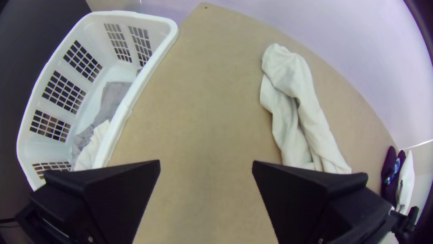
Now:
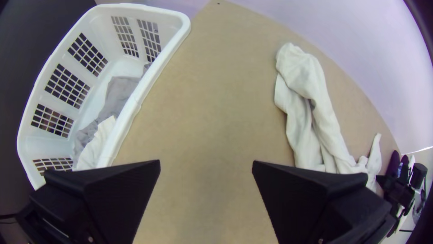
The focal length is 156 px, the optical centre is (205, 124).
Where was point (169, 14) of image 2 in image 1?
[158, 20]
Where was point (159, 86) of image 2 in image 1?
[149, 91]
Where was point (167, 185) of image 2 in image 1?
[157, 184]
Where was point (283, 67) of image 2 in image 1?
[269, 67]
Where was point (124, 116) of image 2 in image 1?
[116, 120]
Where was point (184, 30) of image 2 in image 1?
[172, 36]
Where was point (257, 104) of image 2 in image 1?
[242, 105]
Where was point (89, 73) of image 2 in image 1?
[85, 79]
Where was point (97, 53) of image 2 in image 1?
[92, 59]
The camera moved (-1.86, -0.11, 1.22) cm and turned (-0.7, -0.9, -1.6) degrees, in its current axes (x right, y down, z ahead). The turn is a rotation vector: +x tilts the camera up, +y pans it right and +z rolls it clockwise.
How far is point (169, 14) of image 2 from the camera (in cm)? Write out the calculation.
In image 1: (158, 20)
Lens distortion: too large to triangulate
Depth ≈ 28.8 cm
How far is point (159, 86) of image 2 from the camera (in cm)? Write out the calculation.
In image 1: (149, 91)
Lens distortion: small
Without the rotation = (149, 91) rotated by (0.7, 0.9, 1.6) degrees = (153, 88)
Parallax in x = 153 − 159 = -6 px, too small to triangulate
Depth ≈ 26.0 cm
